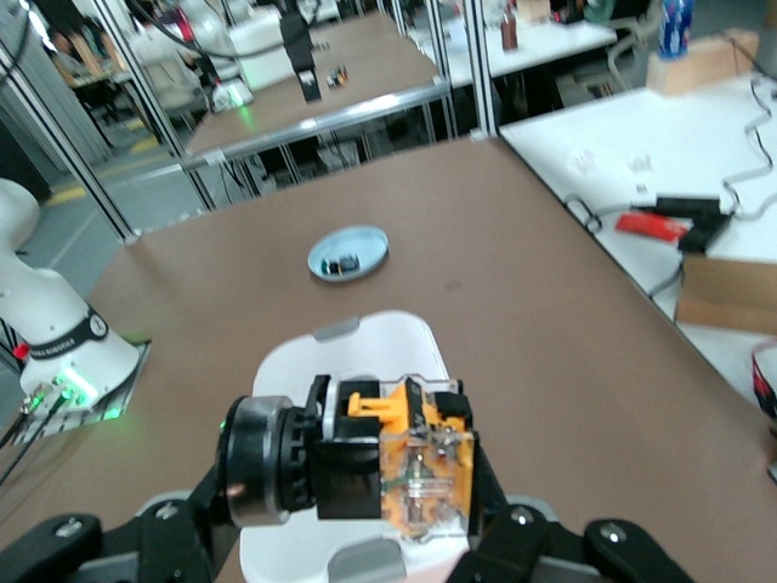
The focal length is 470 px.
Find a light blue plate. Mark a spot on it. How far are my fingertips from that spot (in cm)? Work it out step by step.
Where the fingertips would meet: pixel (360, 464), depth ≈ 16.4 cm
Light blue plate: pixel (362, 242), depth ≈ 108.9 cm
Ahead = object depth − fingertip depth = 108.9 − 16.4 = 92.5 cm
Right of the fingertips ≈ -5.7 cm
Down from the fingertips ≈ -17.8 cm
Distance = √(ahead² + right² + down²) = √(92.5² + (-5.7)² + (-17.8)²) = 94.4 cm
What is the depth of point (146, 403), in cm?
85.1
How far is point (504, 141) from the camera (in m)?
1.371
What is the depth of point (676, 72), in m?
1.316
